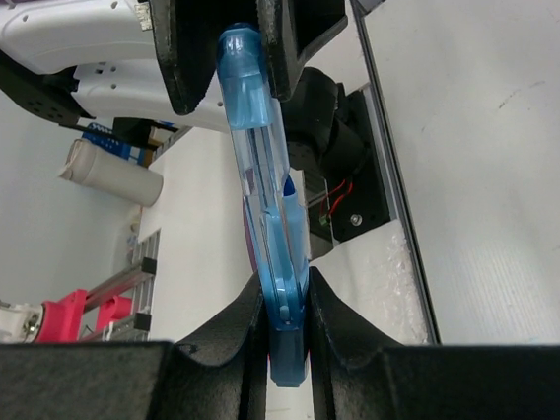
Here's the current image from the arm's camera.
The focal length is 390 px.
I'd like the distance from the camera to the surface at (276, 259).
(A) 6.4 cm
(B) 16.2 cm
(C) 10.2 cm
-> (C)
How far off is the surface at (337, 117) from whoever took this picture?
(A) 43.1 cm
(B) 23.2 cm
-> (A)
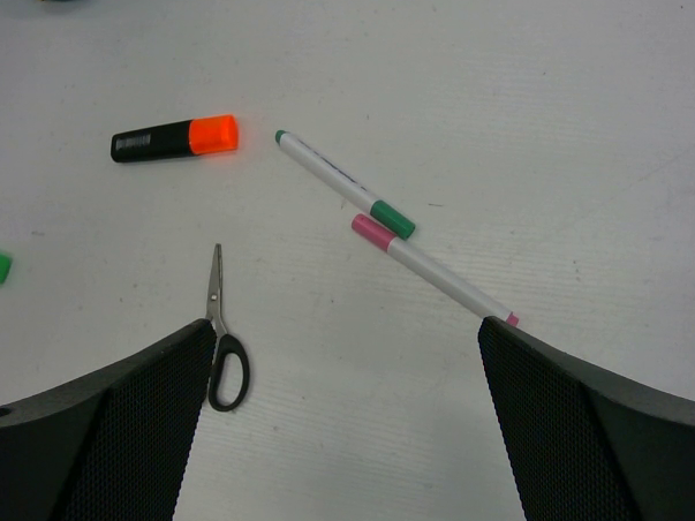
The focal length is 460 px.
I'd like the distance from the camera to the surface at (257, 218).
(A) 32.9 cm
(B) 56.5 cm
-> (A)
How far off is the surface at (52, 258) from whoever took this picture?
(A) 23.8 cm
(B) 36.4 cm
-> (B)
